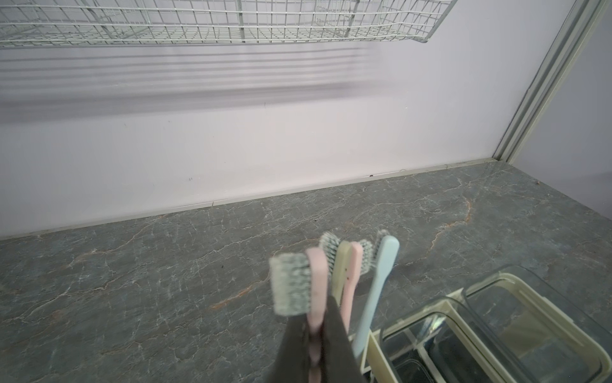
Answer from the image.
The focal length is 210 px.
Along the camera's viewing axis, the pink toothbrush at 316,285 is 7.0 centimeters out.
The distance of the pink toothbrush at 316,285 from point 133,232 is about 42.0 centimeters.
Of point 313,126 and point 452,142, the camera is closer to point 313,126.
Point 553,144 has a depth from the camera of 50.7 centimeters.
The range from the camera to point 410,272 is 30.9 centimeters.
